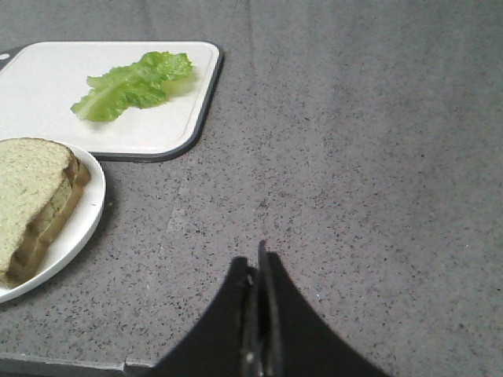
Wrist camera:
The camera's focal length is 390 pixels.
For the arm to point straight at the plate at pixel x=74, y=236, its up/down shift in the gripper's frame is 10 centimetres down.
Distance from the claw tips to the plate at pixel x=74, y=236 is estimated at 28 centimetres.
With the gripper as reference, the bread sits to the left.
